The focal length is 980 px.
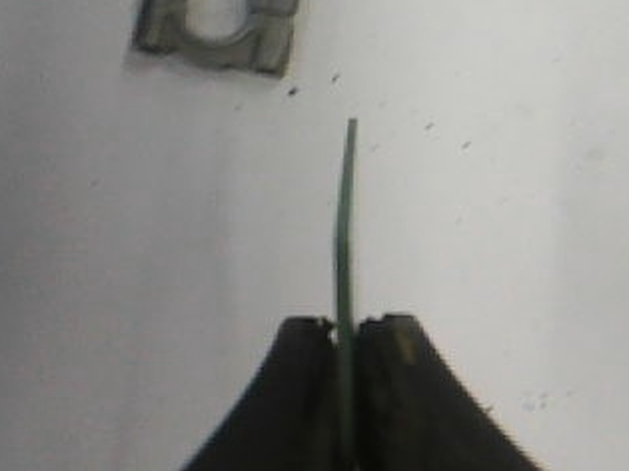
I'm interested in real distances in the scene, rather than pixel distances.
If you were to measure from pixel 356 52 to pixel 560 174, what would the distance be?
80 millimetres

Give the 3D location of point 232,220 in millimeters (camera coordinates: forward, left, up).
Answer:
(325, 27, 5)

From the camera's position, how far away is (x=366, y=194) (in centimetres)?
32.4

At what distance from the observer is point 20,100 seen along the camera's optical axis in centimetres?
33.5

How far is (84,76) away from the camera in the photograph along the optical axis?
336 mm

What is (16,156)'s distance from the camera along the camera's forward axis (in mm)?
332

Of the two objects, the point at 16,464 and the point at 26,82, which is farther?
the point at 26,82

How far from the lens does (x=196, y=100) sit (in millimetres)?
332

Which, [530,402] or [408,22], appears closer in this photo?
[530,402]

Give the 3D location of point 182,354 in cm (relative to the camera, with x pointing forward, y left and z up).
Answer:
(31.8, 4.2, -3.8)

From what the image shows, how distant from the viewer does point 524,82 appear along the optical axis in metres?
0.33

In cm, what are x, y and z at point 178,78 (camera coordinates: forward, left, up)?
(33.4, 4.6, 5.4)

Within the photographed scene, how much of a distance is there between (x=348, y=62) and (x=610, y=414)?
14.2 centimetres

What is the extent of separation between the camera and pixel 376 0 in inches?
13.20

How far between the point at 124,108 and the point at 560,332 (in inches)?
6.37

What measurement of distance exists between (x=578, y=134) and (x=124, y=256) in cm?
15.5

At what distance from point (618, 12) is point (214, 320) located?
172mm

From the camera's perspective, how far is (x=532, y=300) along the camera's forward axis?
315mm

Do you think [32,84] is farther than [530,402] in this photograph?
Yes

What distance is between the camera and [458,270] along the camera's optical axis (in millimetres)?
318
